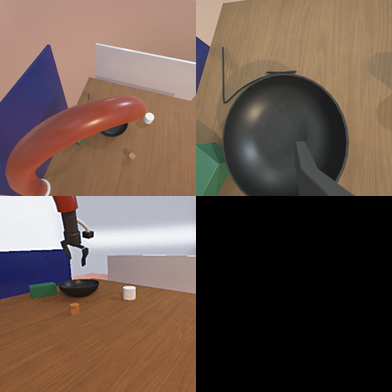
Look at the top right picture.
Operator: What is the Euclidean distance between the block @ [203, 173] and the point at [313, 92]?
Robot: A string stretched from the block @ [203, 173] to the point at [313, 92] would measure 22.4 cm.
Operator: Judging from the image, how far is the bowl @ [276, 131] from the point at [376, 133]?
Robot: The distance separating the bowl @ [276, 131] and the point at [376, 133] is roughly 16.6 cm.
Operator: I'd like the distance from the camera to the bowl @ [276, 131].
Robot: From the lens, the bowl @ [276, 131] is about 24.7 cm away.
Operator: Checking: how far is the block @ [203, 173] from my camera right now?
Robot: The z-distance from the camera to the block @ [203, 173] is 20.5 cm.
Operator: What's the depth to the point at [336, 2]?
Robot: The point at [336, 2] has a depth from the camera of 29.0 cm.
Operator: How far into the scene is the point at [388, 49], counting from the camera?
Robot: From where the picture was taken, the point at [388, 49] is about 24.7 cm away.
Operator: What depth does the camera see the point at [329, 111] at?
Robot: The point at [329, 111] is at a depth of 20.9 cm.
